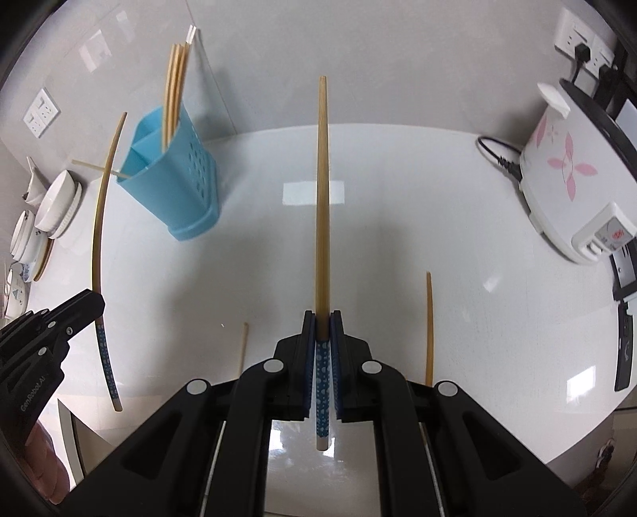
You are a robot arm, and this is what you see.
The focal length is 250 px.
Operator: From the camera, how far is the matching chopstick @ (323, 206) (millimeters)? A rough figure will do. Digits only.
Robot: 127
Operator: Can you tell how far the blue utensil holder @ (175, 178) is from the camera (millimeters)? A rough figure will do. Digits only.
Robot: 209
Operator: How far into the scene is the surface at (285, 69), counting from the camera (millimeters)? A rough figure will do. Digits only.
Robot: 257
Operator: How far off is the surface at (423, 129) from whoever took this picture (millimeters)? A rough figure will do. Digits only.
Robot: 339
